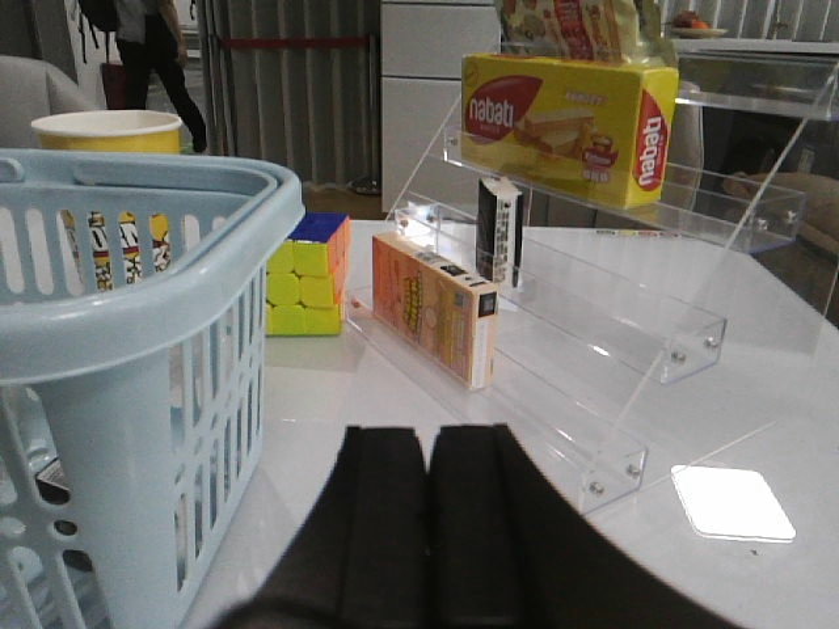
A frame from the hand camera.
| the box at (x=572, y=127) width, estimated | 9.2 cm |
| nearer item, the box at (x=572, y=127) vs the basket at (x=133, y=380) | the basket |
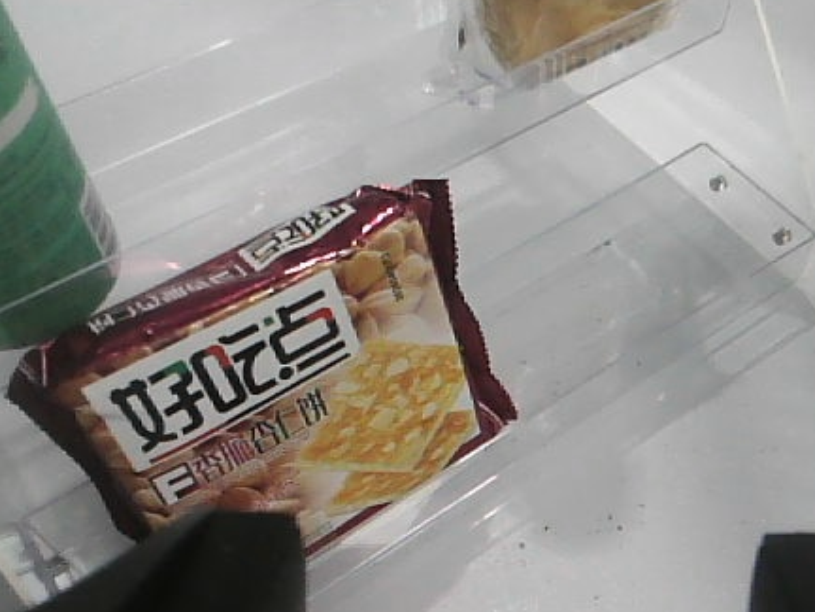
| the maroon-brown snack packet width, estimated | 13.6 cm |
